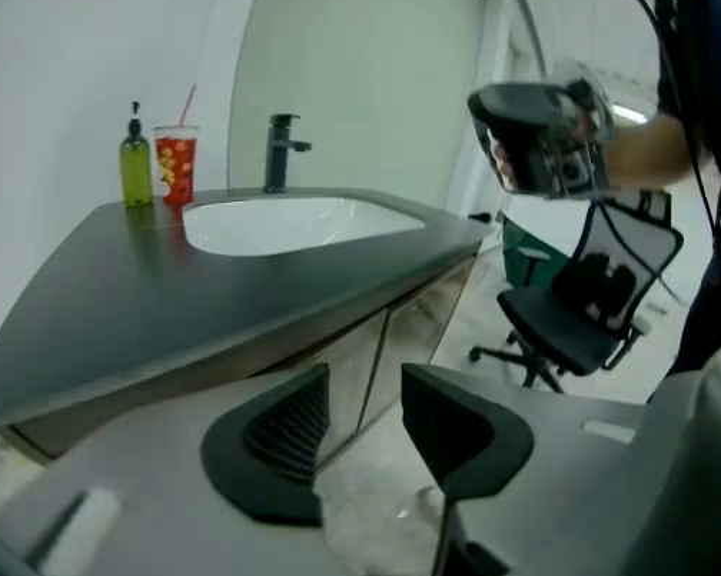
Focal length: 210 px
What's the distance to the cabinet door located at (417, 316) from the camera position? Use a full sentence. Relative to the camera, the cabinet door located at (417, 316) sits at a depth of 38.3 centimetres.
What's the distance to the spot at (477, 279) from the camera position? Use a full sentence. Relative to the camera, the spot at (477, 279) sits at a depth of 201.7 centimetres.
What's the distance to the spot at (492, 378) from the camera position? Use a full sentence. Relative to the camera, the spot at (492, 378) sits at a depth of 99.1 centimetres.
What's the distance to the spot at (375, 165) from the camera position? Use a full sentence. Relative to the camera, the spot at (375, 165) sits at a depth of 97.6 centimetres.
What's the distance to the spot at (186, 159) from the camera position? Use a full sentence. Relative to the camera, the spot at (186, 159) sits at a depth of 29.2 centimetres.
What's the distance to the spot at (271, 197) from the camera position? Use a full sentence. Relative to the camera, the spot at (271, 197) sits at a depth of 44.1 centimetres.
